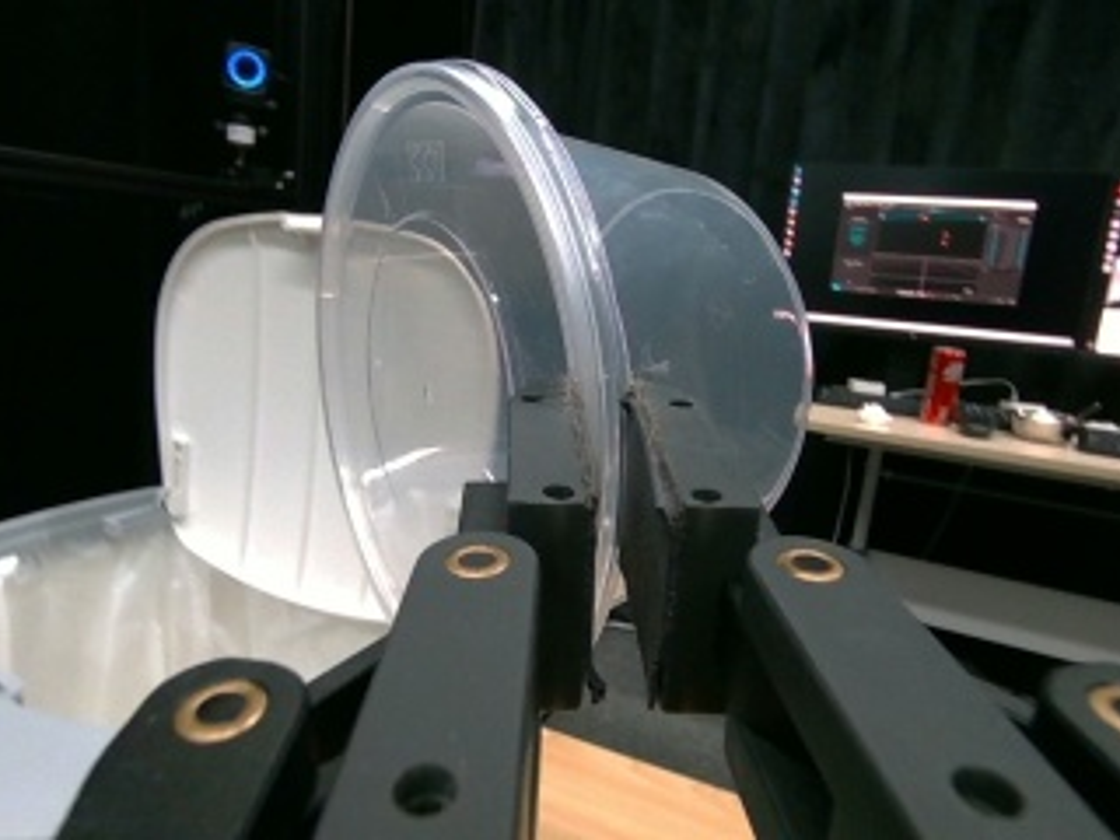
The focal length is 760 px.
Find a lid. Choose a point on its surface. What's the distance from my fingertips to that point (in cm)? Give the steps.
Where the fingertips would meet: pixel (597, 464), depth ≈ 11.2 cm
Lid: pixel (253, 498), depth ≈ 32.2 cm
Forward = object depth - fingertip depth = 32.2 - 11.2 = 21.0 cm
Right of the fingertips ≈ -12.9 cm
Down from the fingertips ≈ 2.7 cm
Straight-line distance = sqrt(forward^2 + right^2 + down^2) = sqrt(21.0^2 + (-12.9)^2 + 2.7^2) = 24.8 cm
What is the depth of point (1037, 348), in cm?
156.5
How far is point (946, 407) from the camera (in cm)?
140.3
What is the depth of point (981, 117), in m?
1.73
